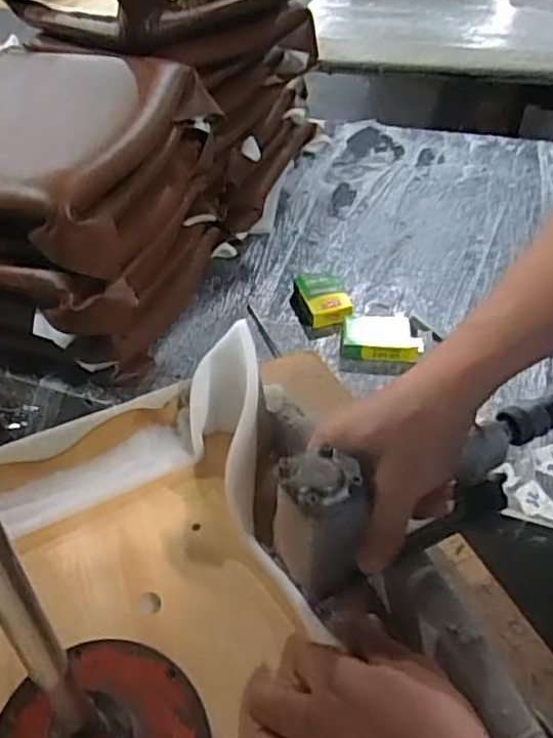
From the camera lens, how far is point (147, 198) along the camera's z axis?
1.059 meters

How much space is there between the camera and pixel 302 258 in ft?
4.495

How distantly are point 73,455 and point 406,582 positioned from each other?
0.296m

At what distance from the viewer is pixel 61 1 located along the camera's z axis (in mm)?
1223

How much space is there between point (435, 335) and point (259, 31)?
69.2 centimetres

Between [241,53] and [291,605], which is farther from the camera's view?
[241,53]

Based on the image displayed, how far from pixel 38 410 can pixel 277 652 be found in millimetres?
804

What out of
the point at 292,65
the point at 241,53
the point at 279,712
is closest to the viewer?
the point at 279,712

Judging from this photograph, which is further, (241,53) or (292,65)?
(292,65)

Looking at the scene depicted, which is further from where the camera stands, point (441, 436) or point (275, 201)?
point (275, 201)

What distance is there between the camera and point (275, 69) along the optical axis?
1.456 meters

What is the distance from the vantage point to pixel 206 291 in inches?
51.60

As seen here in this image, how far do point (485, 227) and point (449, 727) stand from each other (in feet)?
3.935

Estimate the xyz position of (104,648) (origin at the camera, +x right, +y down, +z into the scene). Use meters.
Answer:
(-0.125, 0.198, 0.491)

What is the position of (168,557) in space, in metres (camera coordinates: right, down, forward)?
(-0.090, 0.150, 0.555)

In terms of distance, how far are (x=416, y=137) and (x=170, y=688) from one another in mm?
1497

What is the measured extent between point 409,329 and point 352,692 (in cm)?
88.6

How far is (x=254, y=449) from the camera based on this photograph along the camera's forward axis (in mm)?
582

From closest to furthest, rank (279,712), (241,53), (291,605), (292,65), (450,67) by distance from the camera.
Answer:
1. (279,712)
2. (291,605)
3. (241,53)
4. (292,65)
5. (450,67)

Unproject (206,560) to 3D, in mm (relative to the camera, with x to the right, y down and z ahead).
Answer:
(-59, 152, 557)

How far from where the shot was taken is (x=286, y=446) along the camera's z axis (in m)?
0.618

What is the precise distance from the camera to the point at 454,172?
62.38 inches

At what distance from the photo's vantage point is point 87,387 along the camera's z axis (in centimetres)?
113.3
